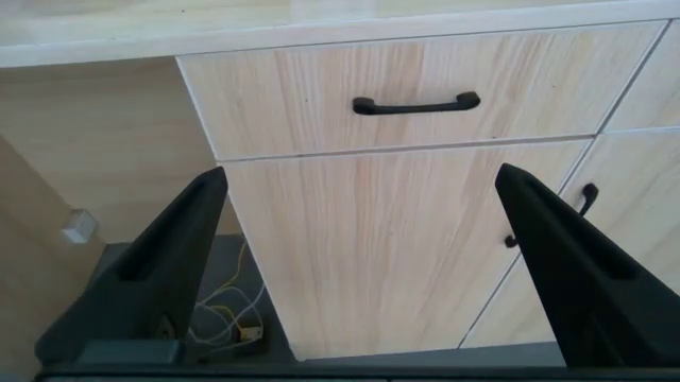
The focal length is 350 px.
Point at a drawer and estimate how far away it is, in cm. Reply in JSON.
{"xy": [546, 75], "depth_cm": 37.6}
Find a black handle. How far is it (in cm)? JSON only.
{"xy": [364, 106], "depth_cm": 36.7}
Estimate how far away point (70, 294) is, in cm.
112.4
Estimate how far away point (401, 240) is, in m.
0.635
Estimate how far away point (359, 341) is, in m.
0.955
